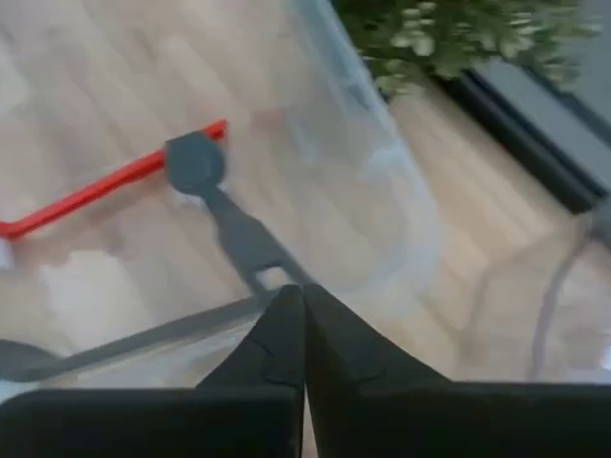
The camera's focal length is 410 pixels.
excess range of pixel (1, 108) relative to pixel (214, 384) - 229 mm
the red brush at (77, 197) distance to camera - 260 mm
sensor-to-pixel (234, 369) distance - 61 mm
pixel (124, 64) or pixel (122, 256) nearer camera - Pixel (122, 256)
